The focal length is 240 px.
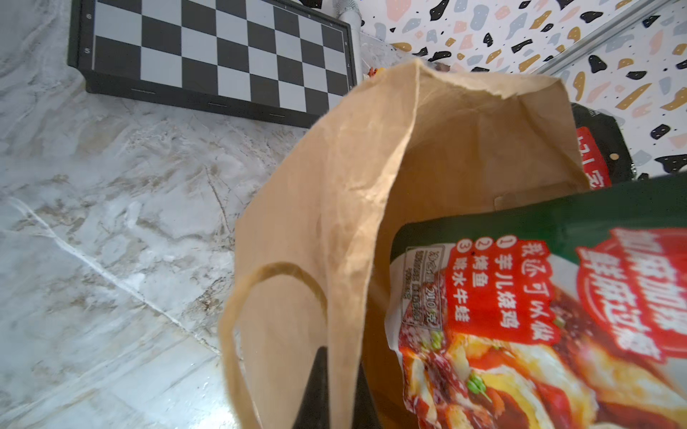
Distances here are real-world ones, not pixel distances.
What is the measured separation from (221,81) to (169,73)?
0.178 ft

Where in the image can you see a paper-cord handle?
(268, 270)

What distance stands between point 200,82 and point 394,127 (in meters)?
0.322

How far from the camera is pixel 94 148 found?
27.2 cm

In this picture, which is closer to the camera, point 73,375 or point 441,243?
point 441,243

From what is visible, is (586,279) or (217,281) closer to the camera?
(586,279)

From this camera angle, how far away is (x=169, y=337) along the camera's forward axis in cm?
27.4

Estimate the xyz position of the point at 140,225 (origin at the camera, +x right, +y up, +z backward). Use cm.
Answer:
(-23.2, -0.3, -27.9)

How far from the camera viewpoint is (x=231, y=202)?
0.327 meters

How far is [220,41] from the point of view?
0.315 m

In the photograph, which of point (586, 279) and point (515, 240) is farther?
point (515, 240)

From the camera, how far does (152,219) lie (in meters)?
0.285

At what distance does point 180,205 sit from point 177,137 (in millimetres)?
84

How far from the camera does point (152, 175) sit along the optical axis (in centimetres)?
29.2

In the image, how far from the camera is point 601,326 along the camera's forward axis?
3.43 inches

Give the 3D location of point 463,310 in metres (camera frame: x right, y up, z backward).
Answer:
(0.062, -0.041, -0.120)

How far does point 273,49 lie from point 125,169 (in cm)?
24.4

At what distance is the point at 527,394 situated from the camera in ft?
0.336
